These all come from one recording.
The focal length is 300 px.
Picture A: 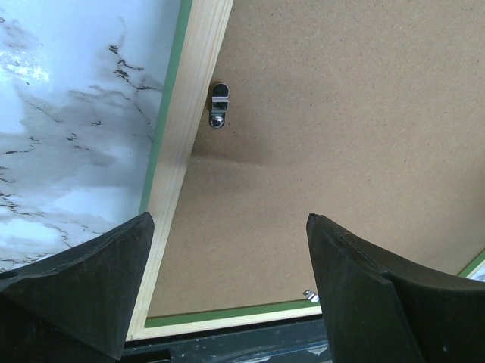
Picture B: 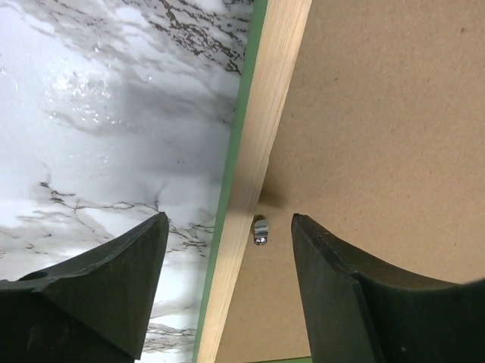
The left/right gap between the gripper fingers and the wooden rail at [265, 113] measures 1.5cm right.
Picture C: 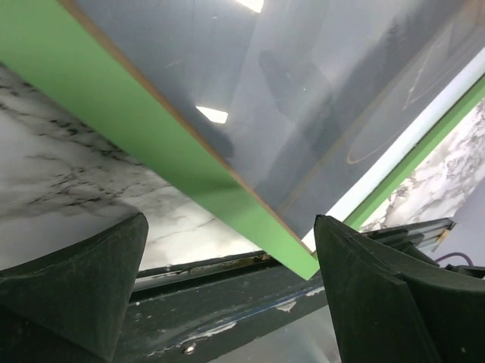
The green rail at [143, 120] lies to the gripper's left.
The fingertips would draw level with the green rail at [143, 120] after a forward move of 0.6cm.
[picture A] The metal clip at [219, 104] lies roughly 5.9cm from the fingertips.
